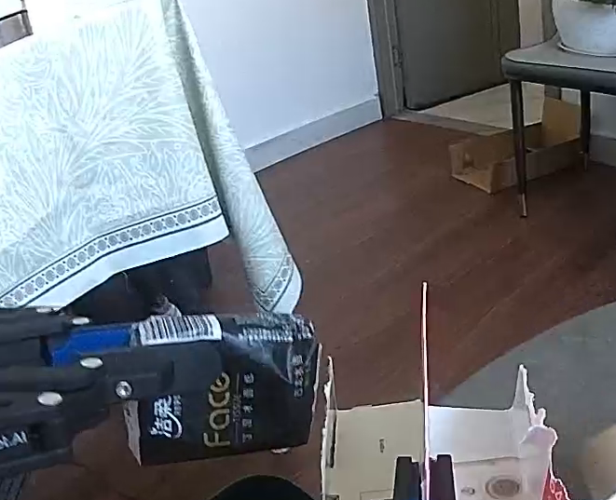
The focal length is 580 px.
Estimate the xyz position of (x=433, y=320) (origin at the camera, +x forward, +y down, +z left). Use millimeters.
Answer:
(1139, 144, -255)

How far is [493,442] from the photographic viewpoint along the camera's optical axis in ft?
0.454

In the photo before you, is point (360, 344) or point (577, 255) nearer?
point (360, 344)

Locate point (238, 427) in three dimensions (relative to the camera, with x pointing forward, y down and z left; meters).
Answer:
(0.208, 0.066, 0.028)

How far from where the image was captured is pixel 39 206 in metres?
0.551

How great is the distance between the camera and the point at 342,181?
188.5 cm

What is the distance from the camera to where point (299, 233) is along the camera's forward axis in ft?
5.288

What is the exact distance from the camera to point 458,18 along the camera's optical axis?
242.3cm

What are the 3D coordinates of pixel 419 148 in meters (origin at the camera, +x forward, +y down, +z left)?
(2.018, -0.370, -0.393)

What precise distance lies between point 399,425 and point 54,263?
1.728 feet

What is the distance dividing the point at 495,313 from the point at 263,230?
2.089 feet

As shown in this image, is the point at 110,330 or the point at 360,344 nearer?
the point at 110,330

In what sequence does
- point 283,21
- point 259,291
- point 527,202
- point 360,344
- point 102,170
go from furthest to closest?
point 283,21 > point 527,202 > point 360,344 > point 259,291 > point 102,170

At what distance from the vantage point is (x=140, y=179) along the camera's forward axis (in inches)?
23.51

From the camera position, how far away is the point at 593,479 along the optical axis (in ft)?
0.503

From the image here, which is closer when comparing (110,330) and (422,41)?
(110,330)

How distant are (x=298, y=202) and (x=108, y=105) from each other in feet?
4.110

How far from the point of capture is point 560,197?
150.2 cm

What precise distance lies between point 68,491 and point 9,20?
0.794 metres

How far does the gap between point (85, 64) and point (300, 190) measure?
4.524ft

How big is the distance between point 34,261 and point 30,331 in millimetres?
410

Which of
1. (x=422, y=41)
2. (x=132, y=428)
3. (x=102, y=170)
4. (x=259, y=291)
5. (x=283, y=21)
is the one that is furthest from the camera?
(x=422, y=41)

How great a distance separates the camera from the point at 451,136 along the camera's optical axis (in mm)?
2085
